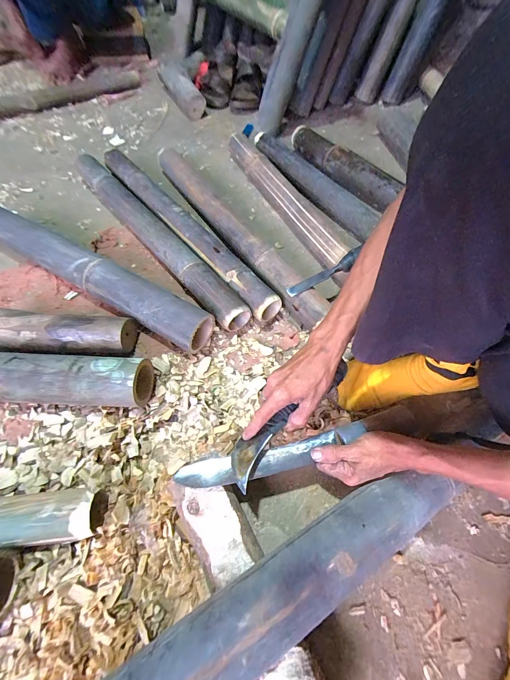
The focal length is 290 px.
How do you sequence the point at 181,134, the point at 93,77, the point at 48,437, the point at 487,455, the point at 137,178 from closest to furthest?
the point at 487,455 < the point at 48,437 < the point at 137,178 < the point at 181,134 < the point at 93,77

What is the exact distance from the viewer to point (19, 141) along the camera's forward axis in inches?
34.93

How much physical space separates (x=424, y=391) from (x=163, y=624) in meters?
0.443

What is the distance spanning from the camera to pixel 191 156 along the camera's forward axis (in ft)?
2.744

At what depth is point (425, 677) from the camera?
0.331m

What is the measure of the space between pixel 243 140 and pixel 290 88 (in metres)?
0.174

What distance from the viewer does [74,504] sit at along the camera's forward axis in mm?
344

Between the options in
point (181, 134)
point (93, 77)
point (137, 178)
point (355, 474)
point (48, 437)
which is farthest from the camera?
point (93, 77)

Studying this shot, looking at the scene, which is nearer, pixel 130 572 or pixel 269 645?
pixel 269 645

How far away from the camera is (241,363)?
0.516 m

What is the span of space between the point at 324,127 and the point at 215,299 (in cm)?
73.4

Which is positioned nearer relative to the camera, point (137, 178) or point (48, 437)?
point (48, 437)

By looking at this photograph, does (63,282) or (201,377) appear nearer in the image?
(201,377)

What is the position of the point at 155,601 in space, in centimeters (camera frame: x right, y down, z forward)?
(-11.8, 31.2, 34.8)

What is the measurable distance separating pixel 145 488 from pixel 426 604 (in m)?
0.392

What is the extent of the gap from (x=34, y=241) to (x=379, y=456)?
69.1 cm

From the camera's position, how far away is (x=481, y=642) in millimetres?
347

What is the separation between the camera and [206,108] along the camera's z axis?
91.6 cm

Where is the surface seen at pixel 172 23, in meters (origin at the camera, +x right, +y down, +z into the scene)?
(-0.351, -1.353, 1.246)

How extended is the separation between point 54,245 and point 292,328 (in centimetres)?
48.0

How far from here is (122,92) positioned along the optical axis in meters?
1.032

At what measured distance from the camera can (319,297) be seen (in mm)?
526

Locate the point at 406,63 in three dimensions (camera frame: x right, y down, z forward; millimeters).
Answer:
(431, -785, 828)
